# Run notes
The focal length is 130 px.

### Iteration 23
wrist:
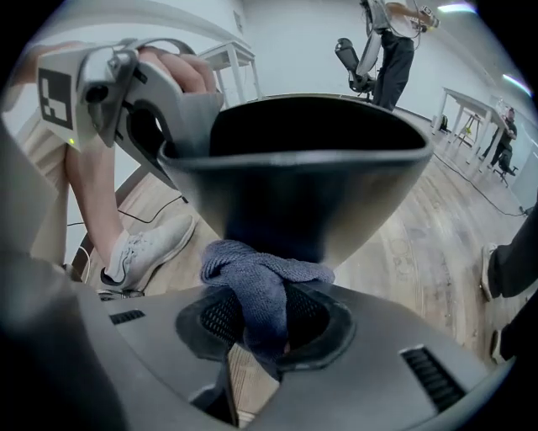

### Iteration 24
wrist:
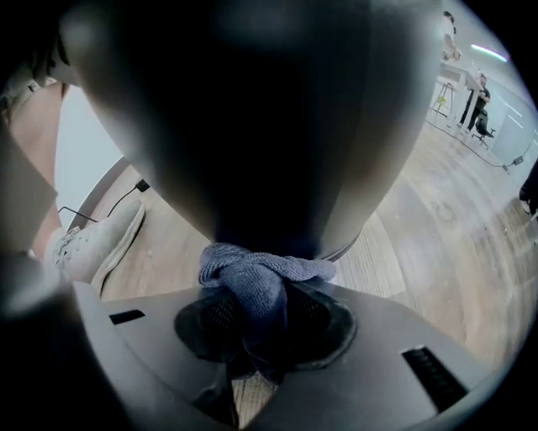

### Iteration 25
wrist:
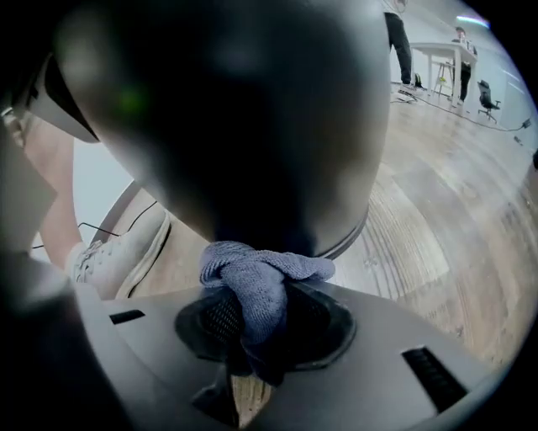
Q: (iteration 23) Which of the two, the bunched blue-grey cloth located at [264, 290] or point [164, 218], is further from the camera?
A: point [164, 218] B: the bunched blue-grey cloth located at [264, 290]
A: A
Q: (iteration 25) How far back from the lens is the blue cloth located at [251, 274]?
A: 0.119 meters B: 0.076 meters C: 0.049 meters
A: B
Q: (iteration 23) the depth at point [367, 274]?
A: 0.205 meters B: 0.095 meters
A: A
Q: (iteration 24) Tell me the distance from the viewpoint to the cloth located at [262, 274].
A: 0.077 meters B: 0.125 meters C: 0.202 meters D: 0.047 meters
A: A
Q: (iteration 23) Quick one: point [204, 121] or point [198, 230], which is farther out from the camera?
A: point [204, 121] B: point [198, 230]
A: B
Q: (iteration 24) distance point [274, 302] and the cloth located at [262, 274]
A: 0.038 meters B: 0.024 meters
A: B
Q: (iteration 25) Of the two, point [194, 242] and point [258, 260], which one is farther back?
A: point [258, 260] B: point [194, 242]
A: B
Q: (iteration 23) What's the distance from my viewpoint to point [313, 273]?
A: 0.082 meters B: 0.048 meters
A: A
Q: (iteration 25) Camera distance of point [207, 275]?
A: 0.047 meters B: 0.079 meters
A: B
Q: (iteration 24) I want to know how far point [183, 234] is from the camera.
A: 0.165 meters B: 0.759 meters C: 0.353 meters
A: A
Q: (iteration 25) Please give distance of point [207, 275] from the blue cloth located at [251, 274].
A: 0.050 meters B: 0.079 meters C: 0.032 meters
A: C
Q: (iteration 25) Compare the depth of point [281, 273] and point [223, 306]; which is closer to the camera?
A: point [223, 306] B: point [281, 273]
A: A
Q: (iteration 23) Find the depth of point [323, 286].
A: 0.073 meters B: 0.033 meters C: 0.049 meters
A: A
